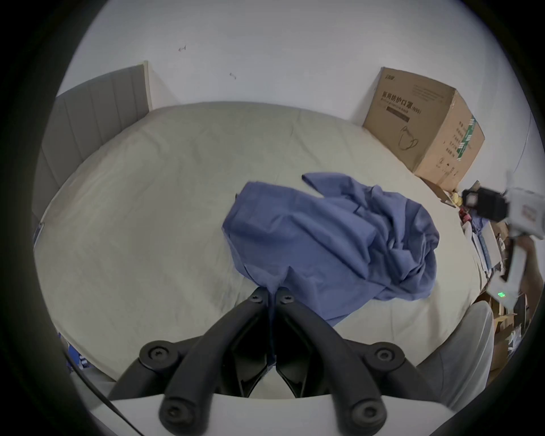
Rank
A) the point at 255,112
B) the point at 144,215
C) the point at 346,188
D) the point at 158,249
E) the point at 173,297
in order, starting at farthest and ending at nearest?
the point at 255,112, the point at 346,188, the point at 144,215, the point at 158,249, the point at 173,297

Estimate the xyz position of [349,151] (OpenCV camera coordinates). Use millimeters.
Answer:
(263, -232, 485)

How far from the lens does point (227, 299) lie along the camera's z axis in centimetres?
16.7

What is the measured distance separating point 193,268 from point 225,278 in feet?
0.144

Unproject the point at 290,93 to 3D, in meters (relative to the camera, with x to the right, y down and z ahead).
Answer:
(0.109, -0.768, 0.788)

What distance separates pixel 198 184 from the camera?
0.918 feet

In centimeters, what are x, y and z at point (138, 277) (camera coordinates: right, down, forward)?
(-18.0, 7.9, 15.7)

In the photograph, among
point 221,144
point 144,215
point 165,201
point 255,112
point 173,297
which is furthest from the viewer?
point 255,112

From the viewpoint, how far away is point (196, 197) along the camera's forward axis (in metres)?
0.259

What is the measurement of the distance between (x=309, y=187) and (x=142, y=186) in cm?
34.8

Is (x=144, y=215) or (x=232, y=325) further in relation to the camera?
(x=144, y=215)

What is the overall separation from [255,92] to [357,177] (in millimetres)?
836

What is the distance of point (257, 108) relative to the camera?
693 millimetres

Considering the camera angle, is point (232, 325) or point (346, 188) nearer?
point (232, 325)

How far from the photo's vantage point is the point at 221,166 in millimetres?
322

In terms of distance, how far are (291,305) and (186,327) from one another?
141 mm

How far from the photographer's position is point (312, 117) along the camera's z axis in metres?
0.718

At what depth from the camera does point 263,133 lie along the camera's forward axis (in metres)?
0.459

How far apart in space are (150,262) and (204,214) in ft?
0.367

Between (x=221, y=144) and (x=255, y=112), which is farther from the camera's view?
(x=255, y=112)

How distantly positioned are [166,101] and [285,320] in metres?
1.270

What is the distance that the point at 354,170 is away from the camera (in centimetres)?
40.1

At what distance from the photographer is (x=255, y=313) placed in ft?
0.251
